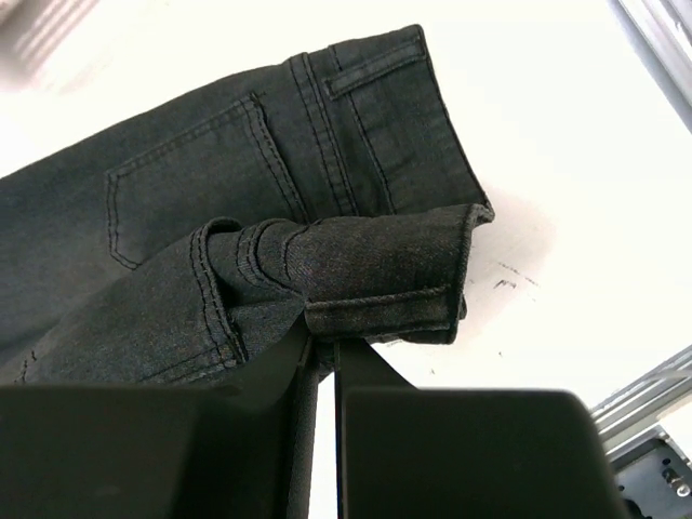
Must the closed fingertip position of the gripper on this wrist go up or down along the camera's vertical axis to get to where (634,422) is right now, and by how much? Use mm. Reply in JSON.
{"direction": "down", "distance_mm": 105}

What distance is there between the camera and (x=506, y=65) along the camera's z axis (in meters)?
0.254

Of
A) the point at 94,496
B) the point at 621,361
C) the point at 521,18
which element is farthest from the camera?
the point at 621,361

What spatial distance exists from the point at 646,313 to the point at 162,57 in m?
0.367

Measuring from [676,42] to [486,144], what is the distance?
129 millimetres

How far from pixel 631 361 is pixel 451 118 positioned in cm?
22.3

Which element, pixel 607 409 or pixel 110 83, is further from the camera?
pixel 607 409

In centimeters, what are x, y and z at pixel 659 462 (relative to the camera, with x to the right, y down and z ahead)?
(24.4, 15.3, 32.7)

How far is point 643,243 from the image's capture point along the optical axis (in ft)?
0.930

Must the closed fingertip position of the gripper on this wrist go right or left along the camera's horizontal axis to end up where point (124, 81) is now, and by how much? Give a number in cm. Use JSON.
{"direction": "left", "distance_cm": 13.3}

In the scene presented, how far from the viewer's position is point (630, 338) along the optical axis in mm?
304

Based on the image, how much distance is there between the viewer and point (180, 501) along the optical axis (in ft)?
0.114

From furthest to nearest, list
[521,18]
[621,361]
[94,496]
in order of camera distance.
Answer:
[621,361]
[521,18]
[94,496]

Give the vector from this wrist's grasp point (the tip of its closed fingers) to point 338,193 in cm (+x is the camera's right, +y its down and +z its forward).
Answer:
(0.2, -6.1, 11.0)

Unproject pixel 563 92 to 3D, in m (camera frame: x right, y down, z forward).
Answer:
(0.133, -0.106, 0.257)

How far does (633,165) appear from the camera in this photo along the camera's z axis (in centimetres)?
26.9

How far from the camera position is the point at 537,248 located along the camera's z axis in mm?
286

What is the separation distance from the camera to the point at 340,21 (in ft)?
0.817

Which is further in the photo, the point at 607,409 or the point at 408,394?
the point at 607,409

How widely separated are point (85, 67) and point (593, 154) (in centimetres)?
32.5

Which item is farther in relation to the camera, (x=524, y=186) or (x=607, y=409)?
(x=607, y=409)

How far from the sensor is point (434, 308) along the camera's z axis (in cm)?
12.6

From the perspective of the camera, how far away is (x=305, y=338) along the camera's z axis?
0.361 feet

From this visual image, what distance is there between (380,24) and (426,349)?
218 mm

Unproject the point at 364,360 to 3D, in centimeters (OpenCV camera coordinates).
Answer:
(0.4, 2.1, 9.4)

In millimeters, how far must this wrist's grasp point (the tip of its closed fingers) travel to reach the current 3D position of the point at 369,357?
54

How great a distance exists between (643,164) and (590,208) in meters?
0.040
